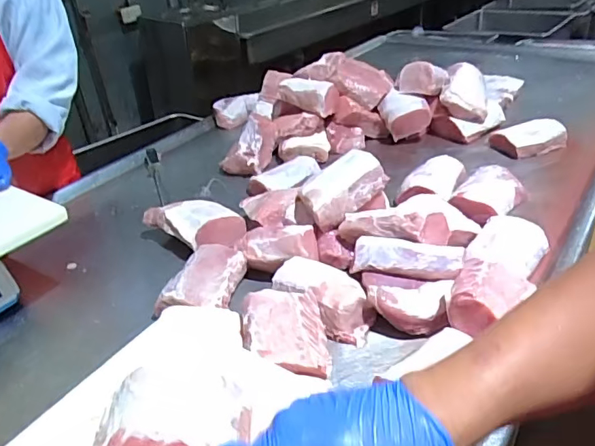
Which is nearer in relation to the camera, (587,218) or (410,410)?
(410,410)

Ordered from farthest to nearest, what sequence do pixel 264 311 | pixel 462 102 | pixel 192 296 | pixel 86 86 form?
1. pixel 86 86
2. pixel 462 102
3. pixel 192 296
4. pixel 264 311

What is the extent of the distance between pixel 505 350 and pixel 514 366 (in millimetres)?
10

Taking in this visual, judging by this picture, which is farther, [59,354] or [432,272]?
[59,354]

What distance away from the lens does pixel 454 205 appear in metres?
0.99

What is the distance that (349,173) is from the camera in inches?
37.19

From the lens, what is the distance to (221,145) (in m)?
1.54

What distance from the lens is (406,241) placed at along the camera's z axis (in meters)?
0.82

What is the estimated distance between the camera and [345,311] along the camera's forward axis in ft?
2.46

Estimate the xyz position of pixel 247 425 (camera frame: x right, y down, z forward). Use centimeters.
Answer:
(-4.2, 17.0, 41.9)

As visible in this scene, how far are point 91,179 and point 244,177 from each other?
437 mm

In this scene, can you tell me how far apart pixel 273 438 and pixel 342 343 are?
1.540 feet

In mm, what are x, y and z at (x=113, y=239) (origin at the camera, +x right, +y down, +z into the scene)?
(-421, 38, 1145)

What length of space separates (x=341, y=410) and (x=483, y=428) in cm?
8.3

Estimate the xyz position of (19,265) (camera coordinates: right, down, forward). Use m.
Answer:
(-0.573, 0.087, 1.028)

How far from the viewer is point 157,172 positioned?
136.1cm

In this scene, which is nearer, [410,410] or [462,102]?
[410,410]

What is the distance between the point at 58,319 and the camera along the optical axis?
93.2cm

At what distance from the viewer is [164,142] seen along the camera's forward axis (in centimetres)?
154.1

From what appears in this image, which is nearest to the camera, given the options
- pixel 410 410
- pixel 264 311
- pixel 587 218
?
pixel 410 410

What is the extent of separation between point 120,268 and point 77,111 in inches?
72.27

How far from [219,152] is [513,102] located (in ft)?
2.97

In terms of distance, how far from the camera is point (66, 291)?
998 millimetres
